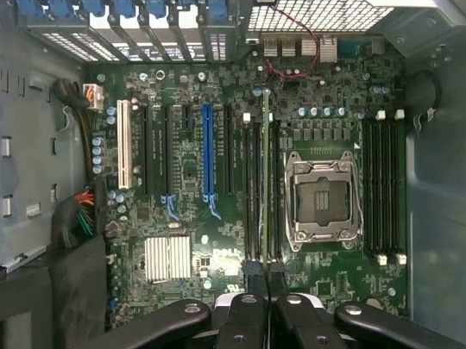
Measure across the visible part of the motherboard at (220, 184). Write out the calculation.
True size: about 30.8 cm
Opposite edges: (107, 189), (404, 177)
Size in the image = sqrt((404 - 107)^2 + (189 - 177)^2) = 297 px
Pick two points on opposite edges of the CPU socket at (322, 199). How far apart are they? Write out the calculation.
True size: about 8.4 cm
Opposite edges: (320, 160), (325, 241)
Size in the image = sqrt((325 - 320)^2 + (241 - 160)^2) = 81 px
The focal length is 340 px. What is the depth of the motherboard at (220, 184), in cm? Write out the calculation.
Depth = focal length * true size / size in the image = 340 * 30.8 / 297 = 35.3 cm
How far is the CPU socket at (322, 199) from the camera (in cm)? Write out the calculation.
Depth = focal length * true size / size in the image = 340 * 8.4 / 81 = 35.3 cm
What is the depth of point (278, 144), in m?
0.35
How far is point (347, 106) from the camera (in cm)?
35.8
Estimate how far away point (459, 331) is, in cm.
28.1
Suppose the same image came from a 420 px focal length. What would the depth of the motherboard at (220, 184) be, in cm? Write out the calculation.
Depth = focal length * true size / size in the image = 420 * 30.8 / 297 = 43.6 cm
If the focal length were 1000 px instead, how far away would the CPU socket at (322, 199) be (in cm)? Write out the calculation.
Depth = focal length * true size / size in the image = 1000 * 8.4 / 81 = 103.7 cm
